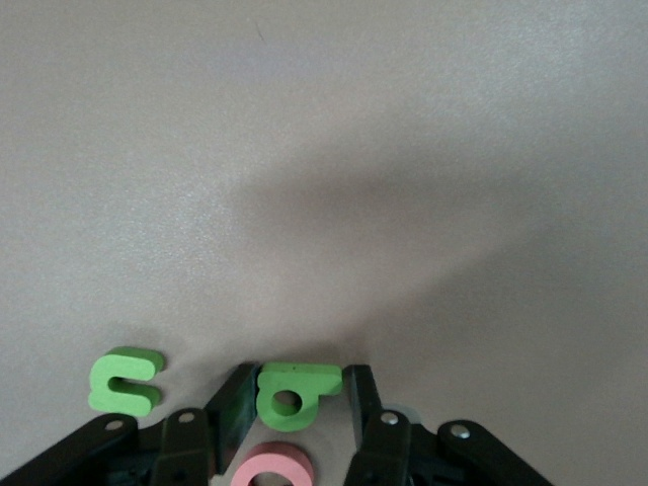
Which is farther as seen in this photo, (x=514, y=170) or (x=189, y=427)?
(x=514, y=170)

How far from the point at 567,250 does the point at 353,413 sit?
0.103m

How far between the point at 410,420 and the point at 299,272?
7.5cm

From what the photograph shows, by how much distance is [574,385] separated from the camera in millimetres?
157

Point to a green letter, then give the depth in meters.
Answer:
[304, 379], 0.148 meters

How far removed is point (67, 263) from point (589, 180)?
203 millimetres

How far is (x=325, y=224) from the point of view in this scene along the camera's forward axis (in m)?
0.149

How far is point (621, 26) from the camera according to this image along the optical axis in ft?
0.473

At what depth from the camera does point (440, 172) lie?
148 millimetres

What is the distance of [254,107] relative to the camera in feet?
0.476

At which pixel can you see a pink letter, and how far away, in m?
(274, 465), 0.151 m

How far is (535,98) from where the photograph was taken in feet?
0.480

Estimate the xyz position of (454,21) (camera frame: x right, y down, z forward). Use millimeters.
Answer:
(47, -83, 143)

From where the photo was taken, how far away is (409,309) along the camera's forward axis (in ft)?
0.502

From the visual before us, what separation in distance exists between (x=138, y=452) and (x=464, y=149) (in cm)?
14.5

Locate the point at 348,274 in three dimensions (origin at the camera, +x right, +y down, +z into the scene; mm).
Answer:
(8, 11, 151)

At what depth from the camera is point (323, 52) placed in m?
0.143

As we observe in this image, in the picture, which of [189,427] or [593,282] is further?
[593,282]
